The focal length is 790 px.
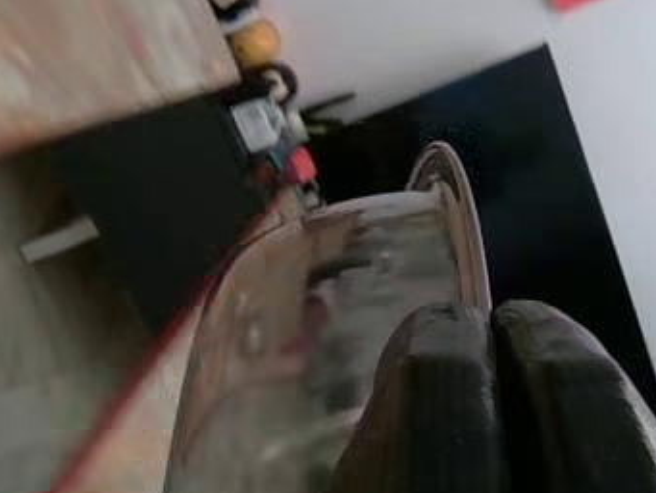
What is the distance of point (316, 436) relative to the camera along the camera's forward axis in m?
0.126

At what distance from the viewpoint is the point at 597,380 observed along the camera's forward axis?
0.069 metres

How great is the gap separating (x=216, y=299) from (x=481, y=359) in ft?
0.339

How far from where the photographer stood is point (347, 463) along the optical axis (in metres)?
0.067

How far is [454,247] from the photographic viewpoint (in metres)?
0.143

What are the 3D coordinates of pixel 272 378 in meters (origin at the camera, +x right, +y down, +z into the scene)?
(-0.009, 0.023, 0.137)

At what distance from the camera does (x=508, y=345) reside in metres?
0.080

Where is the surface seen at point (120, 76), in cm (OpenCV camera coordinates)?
(-15.9, -13.2, 64.3)

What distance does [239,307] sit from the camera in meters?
0.158

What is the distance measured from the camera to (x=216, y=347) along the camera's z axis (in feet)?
0.505

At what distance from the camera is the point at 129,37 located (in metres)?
0.720

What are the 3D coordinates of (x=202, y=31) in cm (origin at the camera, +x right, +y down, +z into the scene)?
(-14.8, -25.9, 99.1)

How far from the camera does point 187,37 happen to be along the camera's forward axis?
0.917m
